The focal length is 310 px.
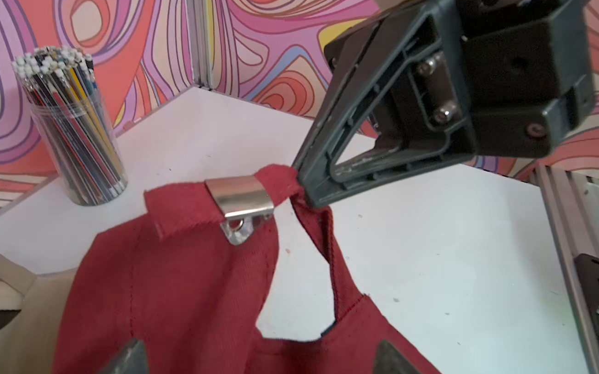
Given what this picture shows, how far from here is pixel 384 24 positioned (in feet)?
0.446

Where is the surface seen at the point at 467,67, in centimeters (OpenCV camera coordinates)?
(6.7, -4.6, 13.7)

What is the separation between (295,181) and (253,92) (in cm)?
68.5

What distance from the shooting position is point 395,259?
0.420m

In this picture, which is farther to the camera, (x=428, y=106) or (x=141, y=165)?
(x=141, y=165)

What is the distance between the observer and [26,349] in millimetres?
216

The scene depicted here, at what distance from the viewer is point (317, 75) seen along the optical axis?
672mm

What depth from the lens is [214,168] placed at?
50.8 cm

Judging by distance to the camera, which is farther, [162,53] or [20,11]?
[162,53]

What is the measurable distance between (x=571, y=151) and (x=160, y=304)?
0.705 meters

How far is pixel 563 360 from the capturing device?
0.356 m

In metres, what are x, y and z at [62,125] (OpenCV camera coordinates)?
(-0.287, -0.070, 0.334)

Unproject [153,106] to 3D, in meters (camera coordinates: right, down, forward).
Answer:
(-0.329, -0.170, 0.650)

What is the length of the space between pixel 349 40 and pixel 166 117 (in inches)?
21.59

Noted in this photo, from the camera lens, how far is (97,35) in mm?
482

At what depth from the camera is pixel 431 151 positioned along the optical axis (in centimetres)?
14.1

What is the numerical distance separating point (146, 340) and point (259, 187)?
66 millimetres

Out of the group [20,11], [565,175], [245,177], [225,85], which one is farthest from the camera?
[225,85]

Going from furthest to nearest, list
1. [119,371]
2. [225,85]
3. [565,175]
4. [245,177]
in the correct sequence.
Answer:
[225,85] > [565,175] > [245,177] > [119,371]

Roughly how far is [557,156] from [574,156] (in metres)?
0.021

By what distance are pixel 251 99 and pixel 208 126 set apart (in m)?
0.210

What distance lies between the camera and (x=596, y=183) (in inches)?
23.28
